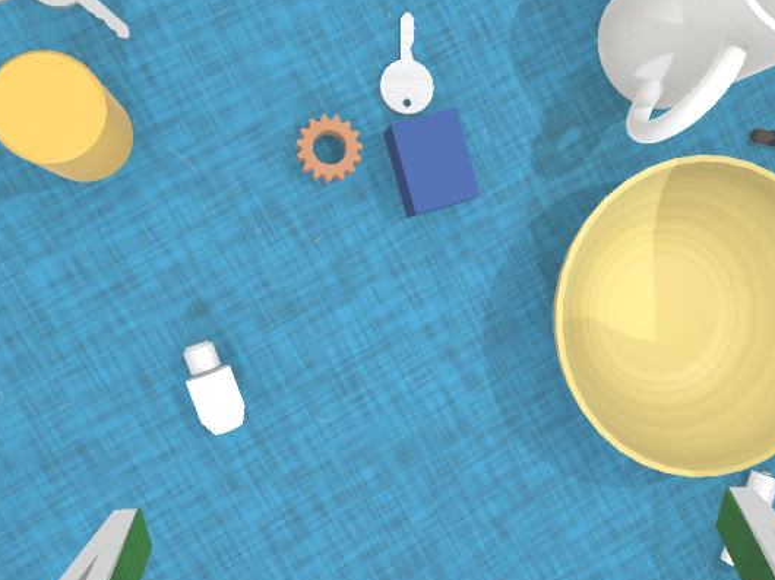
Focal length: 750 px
[request] Could you work out the full three-part move from my fingertips to the key at (407, 76)? A rough figure will do.
[reply] 0 cm left / 1 cm up / 26 cm forward.
[request] How far is the cylinder displaced vertically from the end effector's aim, in the end effector frame?
A: 2 cm down
B: 2 cm up
[reply] B
[request] whats the distance gripper tips -> pixel (661, 317)
A: 14 cm
B: 8 cm
C: 27 cm
[reply] C
[request] how far forward must the claw go to be level with the block at (430, 162)
A: 22 cm
B: 48 cm
C: 5 cm
D: 10 cm
[reply] A
[request] Give the sideways, vertical and forward/back distances from the fingertips to the mug.
A: 12 cm left / 5 cm down / 20 cm forward
B: 12 cm right / 5 cm up / 20 cm forward
C: 12 cm right / 5 cm down / 20 cm forward
D: 12 cm left / 5 cm up / 20 cm forward
[reply] B
[request] does the gripper need to shift right to line up with the gear
A: No
B: Yes
[reply] A
